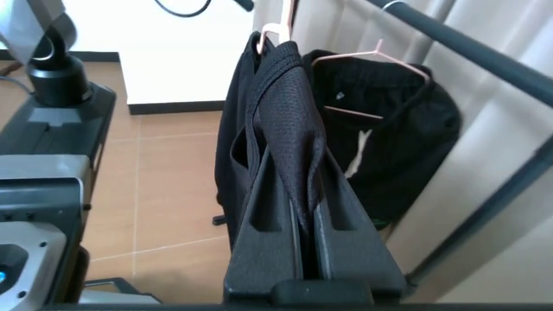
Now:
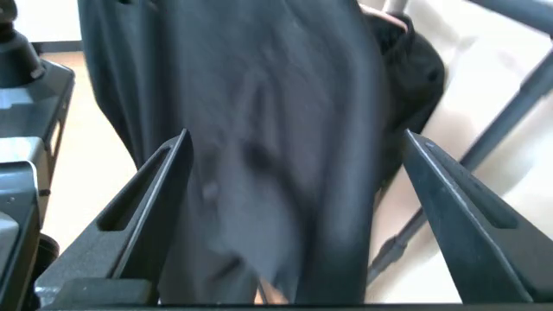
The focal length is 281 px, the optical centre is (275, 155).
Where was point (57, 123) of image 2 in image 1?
[100, 143]
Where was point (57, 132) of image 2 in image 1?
[99, 151]
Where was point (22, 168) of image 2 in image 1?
[71, 184]
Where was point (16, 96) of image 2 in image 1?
[68, 115]
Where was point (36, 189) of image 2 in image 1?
[81, 204]
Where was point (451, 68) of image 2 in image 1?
[466, 116]
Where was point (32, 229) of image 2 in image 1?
[76, 241]
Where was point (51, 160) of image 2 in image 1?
[93, 176]
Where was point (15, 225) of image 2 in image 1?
[63, 236]
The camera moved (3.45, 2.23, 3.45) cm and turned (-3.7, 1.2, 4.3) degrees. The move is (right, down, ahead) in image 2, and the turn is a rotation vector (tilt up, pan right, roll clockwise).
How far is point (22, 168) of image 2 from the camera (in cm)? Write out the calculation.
Same point in image 1: (71, 184)
Lens distortion: small
Corrected for the turn = (71, 184) rotated by (3.7, -1.2, -4.3) degrees = (65, 182)
Parallax in x = 65 - 22 = 43 px
Pixels from centre = 65 - 275 = -210 px
Depth = (focal length * move right - pixels from centre * move ahead) / parallax = (281 * 3.45 - (-210) * 3.45) / 43 = (969.45 - (-724.5)) / 43 = 1693.95 / 43 = 39.4 cm
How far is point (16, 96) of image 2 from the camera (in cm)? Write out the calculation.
Same point in image 1: (68, 115)
Lens distortion: small
Corrected for the turn = (68, 115) rotated by (3.7, -1.2, -4.3) degrees = (54, 112)
Parallax in x = 54 - 16 = 38 px
Pixels from centre = 54 - 275 = -221 px
Depth = (focal length * move right - pixels from centre * move ahead) / parallax = (281 * 3.45 - (-221) * 3.45) / 38 = (969.45 - (-762.45)) / 38 = 1731.9 / 38 = 45.6 cm
